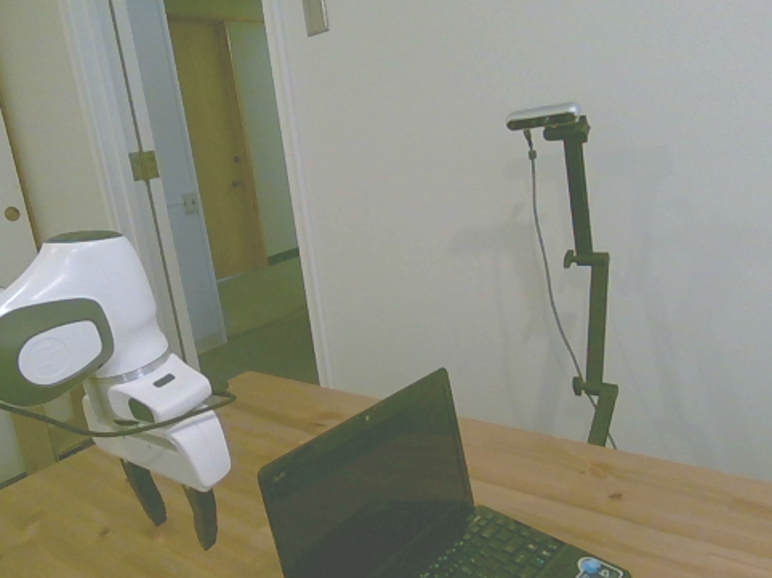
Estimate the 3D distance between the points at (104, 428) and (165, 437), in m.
0.112
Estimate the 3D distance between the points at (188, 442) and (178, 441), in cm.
0.9
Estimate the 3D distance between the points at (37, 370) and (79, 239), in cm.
12.3
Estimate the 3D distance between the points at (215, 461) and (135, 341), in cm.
13.7
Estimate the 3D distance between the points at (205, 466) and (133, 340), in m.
0.137
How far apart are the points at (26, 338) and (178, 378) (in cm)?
14.8
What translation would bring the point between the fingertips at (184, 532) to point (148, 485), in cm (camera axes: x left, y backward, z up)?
4.3, -0.5, 5.0
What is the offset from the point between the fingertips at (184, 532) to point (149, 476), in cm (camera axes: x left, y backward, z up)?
4.1, -0.6, 6.1
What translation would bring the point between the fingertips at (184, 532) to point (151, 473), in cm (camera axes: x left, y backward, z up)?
4.0, -0.8, 6.4
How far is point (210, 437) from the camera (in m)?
0.600
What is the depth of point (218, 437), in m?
0.607
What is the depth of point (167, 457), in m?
0.622
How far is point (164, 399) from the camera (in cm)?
58.1
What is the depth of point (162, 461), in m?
0.631
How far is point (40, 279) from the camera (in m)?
0.539
